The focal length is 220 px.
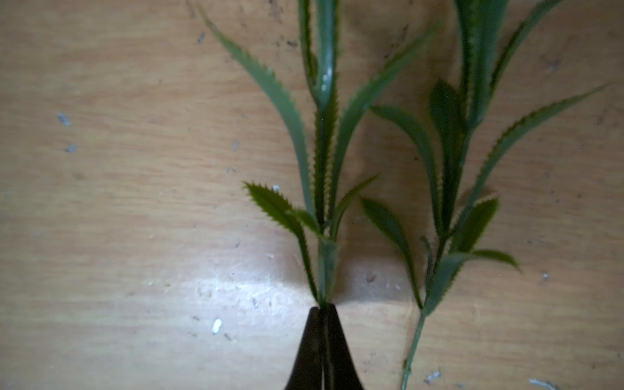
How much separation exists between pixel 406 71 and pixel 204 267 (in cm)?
11.5

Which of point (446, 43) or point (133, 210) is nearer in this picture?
point (446, 43)

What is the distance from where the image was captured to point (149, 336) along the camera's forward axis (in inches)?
4.45

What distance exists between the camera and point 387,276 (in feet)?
0.320

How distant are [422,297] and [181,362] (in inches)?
5.01

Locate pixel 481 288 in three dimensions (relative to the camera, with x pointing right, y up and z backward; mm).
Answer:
(74, -39, -96)

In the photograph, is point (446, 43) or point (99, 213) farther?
point (99, 213)

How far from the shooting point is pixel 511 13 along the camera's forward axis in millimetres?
74

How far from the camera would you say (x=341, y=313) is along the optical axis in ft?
0.338

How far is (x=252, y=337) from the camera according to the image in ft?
0.359

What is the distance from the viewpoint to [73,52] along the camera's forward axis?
8.5cm

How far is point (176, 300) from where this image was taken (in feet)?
0.352

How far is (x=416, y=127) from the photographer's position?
0.273ft

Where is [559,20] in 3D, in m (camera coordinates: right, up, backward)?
(0.083, 0.055, -0.073)

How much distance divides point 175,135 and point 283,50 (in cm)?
5.4

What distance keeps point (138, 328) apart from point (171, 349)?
19 millimetres
